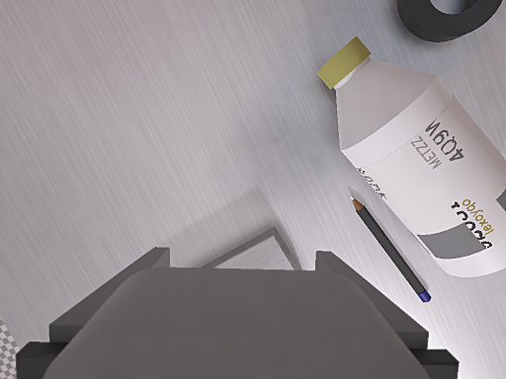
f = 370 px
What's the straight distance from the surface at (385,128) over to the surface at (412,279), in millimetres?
132 mm
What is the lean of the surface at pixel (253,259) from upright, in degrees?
90 degrees
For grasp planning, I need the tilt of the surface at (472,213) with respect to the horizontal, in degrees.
8 degrees
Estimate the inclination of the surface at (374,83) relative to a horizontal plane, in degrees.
35 degrees
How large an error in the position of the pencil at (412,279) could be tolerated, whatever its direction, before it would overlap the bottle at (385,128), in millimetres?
20 mm
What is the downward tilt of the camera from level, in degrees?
77 degrees
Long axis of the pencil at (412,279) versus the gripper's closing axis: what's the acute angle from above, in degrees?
51 degrees
